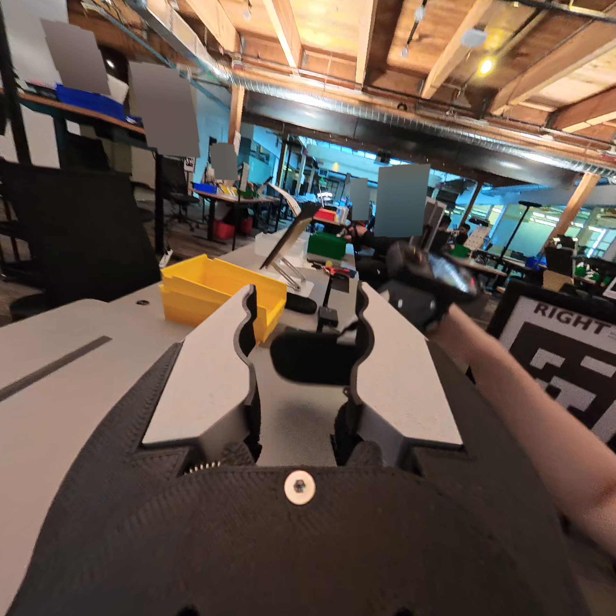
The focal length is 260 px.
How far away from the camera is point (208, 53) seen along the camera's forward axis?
16.008ft

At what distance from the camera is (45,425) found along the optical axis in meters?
0.35

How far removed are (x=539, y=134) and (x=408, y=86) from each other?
2.52 metres

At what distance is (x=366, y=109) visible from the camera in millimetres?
4893

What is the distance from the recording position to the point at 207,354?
3.42 inches

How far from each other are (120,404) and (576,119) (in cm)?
690.7

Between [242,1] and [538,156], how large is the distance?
568.3cm

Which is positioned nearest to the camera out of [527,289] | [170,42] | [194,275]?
[527,289]

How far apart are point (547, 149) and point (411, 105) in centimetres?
259.1

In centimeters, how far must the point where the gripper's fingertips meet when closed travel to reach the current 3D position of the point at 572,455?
38.0

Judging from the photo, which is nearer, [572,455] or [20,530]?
[20,530]

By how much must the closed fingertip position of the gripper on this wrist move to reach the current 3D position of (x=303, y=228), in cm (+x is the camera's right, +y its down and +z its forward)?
(-2.1, -35.3, 104.8)

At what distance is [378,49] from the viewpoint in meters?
4.25

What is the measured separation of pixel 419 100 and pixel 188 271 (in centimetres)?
614.8

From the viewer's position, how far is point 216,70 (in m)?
4.77

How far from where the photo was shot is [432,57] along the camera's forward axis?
4.12 meters

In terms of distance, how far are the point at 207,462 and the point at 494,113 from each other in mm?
6463

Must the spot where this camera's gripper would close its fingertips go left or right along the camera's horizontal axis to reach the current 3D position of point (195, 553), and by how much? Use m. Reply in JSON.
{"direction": "left", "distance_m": 0.018}

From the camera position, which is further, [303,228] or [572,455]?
[303,228]

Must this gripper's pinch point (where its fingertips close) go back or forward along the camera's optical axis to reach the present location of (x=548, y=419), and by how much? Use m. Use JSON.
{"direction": "forward", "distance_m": 0.149}

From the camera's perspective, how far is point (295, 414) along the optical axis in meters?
0.47

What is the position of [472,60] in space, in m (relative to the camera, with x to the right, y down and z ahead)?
(2.501, -3.763, 3.924)

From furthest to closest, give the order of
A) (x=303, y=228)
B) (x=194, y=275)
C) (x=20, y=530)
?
(x=303, y=228) > (x=194, y=275) > (x=20, y=530)

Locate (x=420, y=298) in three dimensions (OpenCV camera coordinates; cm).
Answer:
(13.9, -1.2, 32.1)

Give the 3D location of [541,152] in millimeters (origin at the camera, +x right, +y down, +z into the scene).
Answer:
(4265, -2846, 4722)

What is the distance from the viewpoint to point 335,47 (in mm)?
4544
